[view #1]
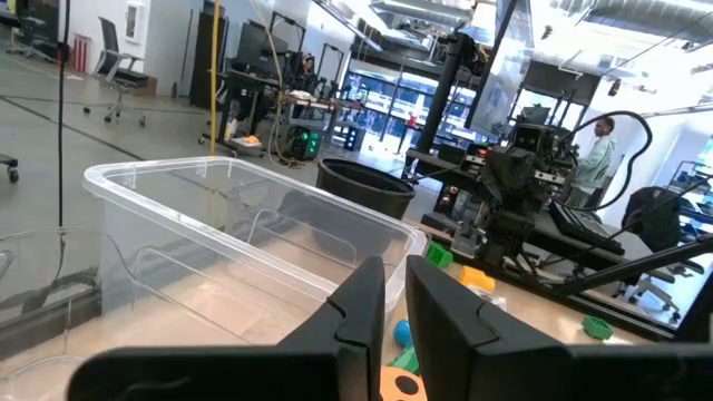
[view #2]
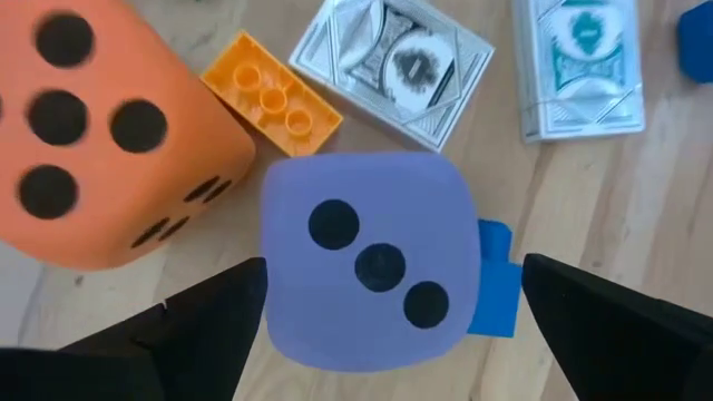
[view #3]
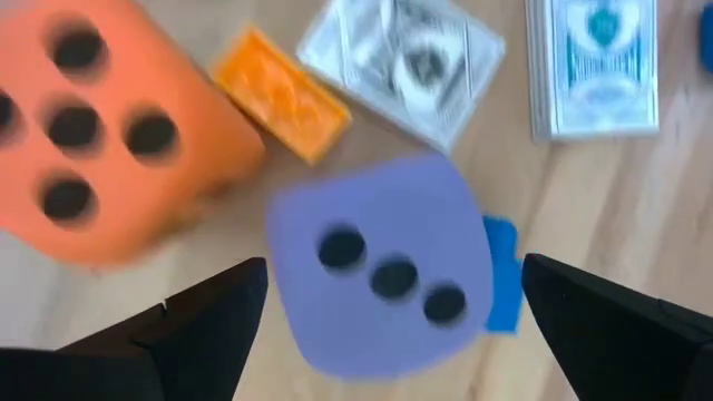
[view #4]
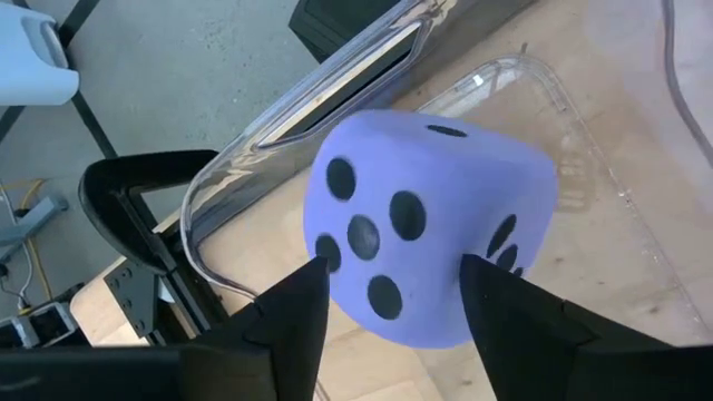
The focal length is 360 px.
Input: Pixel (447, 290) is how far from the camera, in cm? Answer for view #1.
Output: Roughly 8 cm from the viewpoint.
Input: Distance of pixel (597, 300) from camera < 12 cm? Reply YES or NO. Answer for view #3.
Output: YES.
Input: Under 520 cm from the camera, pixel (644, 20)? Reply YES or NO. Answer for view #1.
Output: YES.
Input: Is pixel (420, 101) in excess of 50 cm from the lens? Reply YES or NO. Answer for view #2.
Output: NO.
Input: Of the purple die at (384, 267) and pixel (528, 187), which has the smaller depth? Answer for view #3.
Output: Closer: the purple die at (384, 267)
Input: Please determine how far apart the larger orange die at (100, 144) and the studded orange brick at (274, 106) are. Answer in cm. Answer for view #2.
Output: Looks like 8 cm.
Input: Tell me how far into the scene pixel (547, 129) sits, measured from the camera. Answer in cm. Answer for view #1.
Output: Maybe 57 cm.
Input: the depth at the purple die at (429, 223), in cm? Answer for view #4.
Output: Somewhere near 11 cm.
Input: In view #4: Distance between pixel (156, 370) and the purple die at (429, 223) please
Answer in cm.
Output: That's roughly 9 cm.
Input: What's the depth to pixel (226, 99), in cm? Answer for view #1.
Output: Pixel (226, 99) sits about 436 cm away.
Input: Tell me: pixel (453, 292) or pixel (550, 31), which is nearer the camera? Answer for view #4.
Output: Pixel (453, 292) sits closer.
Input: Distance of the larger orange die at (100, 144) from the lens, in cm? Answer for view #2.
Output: Its depth is about 11 cm.
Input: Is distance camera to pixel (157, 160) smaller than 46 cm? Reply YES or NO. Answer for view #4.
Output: YES.
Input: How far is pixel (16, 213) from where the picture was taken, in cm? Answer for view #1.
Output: 195 cm, roughly.
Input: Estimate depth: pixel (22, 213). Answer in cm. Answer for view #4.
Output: Around 176 cm.
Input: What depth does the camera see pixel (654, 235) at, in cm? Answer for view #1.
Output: Looks like 303 cm.
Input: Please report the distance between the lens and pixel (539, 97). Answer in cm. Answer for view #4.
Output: Pixel (539, 97) sits about 18 cm away.
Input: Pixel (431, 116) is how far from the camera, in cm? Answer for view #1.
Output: Estimated at 121 cm.
